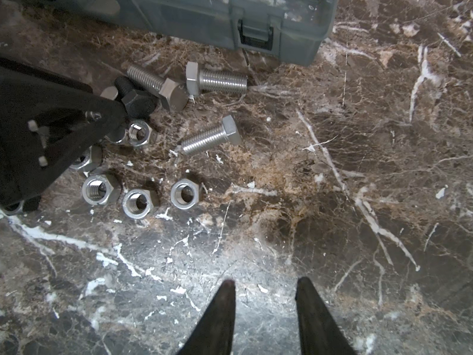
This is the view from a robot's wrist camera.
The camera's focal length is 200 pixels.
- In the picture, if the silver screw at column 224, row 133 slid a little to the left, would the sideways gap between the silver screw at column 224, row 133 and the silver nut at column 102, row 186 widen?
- no
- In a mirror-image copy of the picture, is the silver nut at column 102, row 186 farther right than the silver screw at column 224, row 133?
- yes
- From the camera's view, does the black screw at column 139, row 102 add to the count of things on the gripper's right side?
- no
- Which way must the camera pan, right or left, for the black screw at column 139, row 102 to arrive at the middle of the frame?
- left
